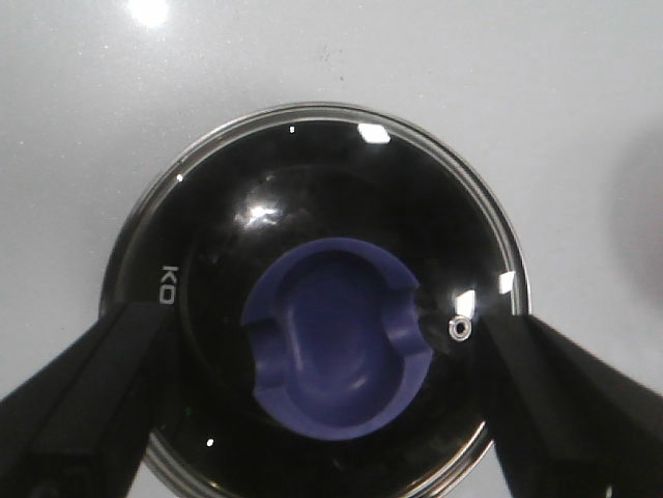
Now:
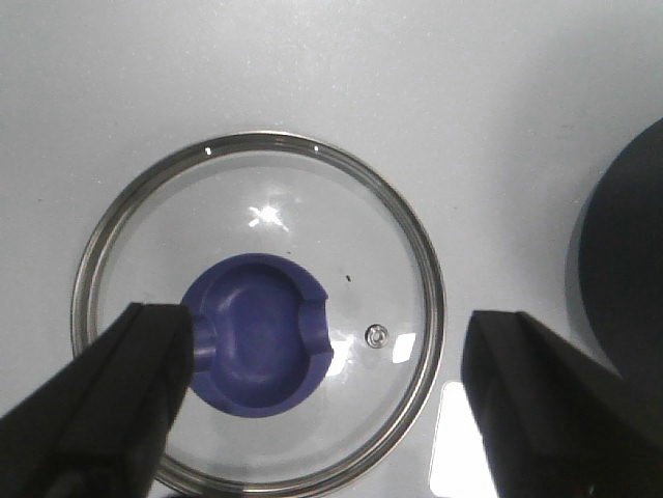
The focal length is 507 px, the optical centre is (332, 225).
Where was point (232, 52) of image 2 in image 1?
out of view
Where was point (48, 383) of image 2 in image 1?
on the gripper
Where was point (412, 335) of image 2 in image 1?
hidden
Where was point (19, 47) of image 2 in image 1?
out of view
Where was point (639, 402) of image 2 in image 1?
on the gripper
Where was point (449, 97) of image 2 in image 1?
[18, 222]
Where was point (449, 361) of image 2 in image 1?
hidden
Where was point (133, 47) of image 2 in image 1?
out of view
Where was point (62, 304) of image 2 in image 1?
out of view
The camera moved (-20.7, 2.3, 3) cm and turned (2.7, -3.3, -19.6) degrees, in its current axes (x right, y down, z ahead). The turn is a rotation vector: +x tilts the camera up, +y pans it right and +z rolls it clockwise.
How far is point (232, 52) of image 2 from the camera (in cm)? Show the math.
Match in image 1: out of view, so can't triangulate
Estimated depth ≈ 25.4 cm
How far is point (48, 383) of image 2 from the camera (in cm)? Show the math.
Match in image 1: it moves with the camera, so can't triangulate
Estimated depth ≈ 8.1 cm
